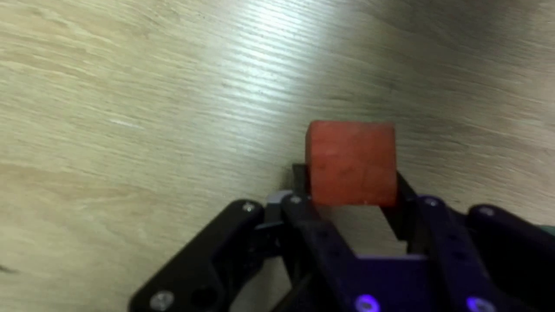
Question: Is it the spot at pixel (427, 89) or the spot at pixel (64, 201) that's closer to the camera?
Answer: the spot at pixel (64, 201)

